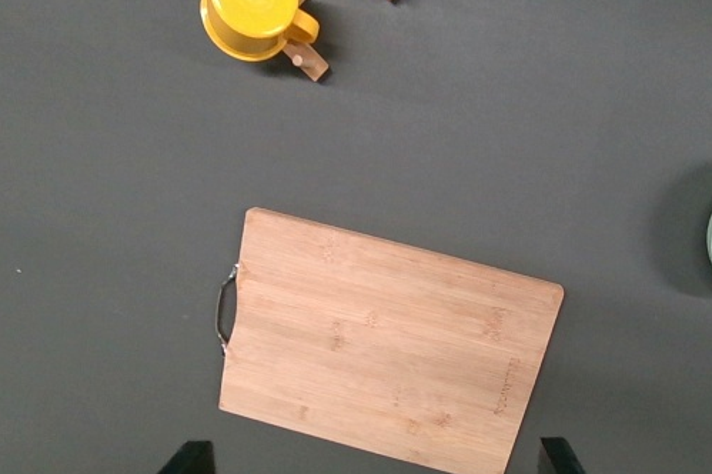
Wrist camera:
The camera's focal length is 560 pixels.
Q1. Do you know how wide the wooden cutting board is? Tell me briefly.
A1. My estimate is 32.4 cm.

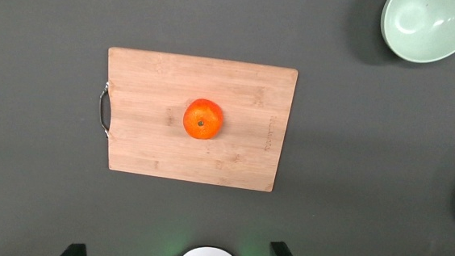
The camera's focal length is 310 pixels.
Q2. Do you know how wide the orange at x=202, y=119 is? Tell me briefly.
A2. My estimate is 6.3 cm.

